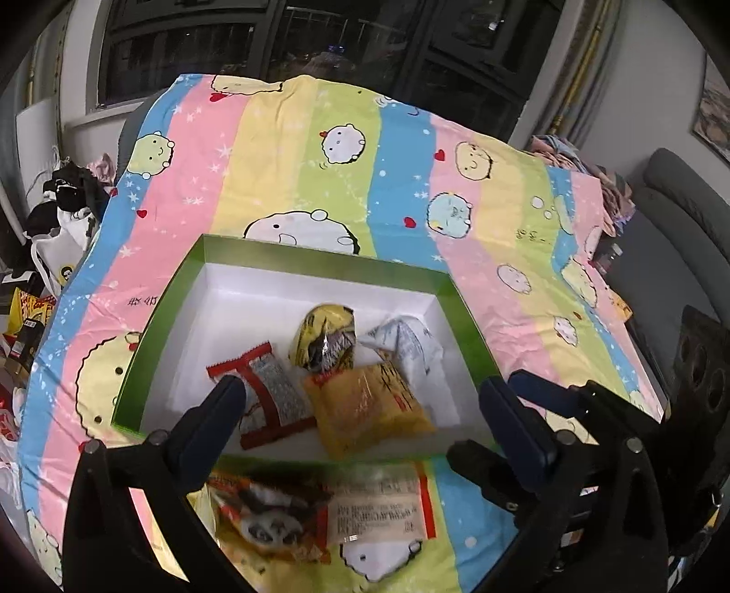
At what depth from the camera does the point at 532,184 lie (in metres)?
0.545

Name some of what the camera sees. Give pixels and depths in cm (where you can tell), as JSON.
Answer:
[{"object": "red-and-grey packet", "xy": [274, 397], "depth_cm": 19.5}, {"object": "panda-print packet", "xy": [269, 516], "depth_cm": 11.8}, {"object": "orange packet", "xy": [370, 406], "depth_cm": 19.5}, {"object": "striped cartoon bedsheet", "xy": [411, 183], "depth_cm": 48.3}, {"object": "grey sofa", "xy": [685, 205]}, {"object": "gold-black packet", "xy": [326, 338], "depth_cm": 22.3}]

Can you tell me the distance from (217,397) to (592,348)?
59.0 centimetres

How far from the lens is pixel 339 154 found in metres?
0.425

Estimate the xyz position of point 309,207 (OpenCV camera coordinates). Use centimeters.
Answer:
(-9.2, -14.7, 43.3)

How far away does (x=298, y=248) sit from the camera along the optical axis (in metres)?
0.262

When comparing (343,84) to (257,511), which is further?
(343,84)

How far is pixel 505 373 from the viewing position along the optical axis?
1.017ft

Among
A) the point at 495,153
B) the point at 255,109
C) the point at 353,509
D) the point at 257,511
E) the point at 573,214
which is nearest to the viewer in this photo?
the point at 257,511

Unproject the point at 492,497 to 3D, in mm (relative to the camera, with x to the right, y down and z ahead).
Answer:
(50, 79, 82)

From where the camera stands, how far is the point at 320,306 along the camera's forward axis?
0.239 m

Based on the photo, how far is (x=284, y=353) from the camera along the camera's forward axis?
0.833 ft

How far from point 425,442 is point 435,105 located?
1358mm

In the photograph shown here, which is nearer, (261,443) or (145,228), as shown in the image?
(261,443)

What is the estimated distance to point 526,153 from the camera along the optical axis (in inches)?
23.11

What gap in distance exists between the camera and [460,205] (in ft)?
1.703

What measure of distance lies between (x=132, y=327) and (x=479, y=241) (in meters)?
0.592

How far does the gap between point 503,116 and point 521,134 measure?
153 millimetres
